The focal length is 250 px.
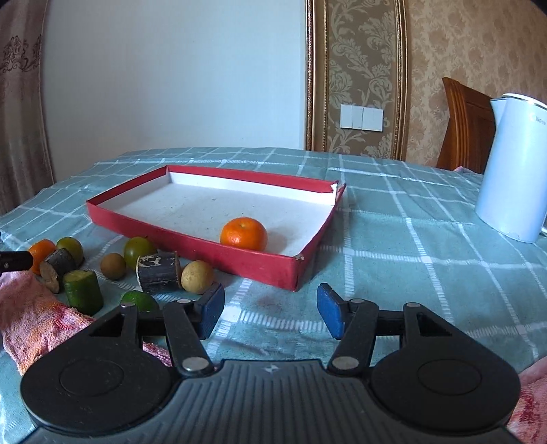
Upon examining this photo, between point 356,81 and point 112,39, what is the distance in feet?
3.342

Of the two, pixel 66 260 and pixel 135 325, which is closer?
pixel 135 325

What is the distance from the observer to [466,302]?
0.179 meters

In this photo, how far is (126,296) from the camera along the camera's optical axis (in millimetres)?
157

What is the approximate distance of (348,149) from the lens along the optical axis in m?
0.907

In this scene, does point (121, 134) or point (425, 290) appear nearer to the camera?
point (425, 290)

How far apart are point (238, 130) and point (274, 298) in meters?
0.867

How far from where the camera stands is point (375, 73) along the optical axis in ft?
2.531

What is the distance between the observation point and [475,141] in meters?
0.814

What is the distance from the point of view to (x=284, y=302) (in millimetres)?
196

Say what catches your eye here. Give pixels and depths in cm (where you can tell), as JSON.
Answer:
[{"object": "small orange", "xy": [243, 233], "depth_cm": 23.1}, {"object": "brown longan", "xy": [113, 265], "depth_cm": 20.6}, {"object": "red box", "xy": [191, 236]}, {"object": "pink towel", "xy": [30, 314]}, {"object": "table", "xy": [410, 273], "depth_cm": 22.4}]

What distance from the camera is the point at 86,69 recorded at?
0.739 meters

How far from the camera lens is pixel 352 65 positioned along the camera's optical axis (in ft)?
2.486

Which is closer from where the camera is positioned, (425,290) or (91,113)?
(425,290)

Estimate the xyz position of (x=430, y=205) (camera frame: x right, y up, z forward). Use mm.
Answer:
(270, 37, 372)

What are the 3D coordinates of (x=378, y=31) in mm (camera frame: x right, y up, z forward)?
(408, 742, 688)

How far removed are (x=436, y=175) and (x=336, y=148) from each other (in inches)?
17.02

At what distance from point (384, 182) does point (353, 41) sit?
644mm
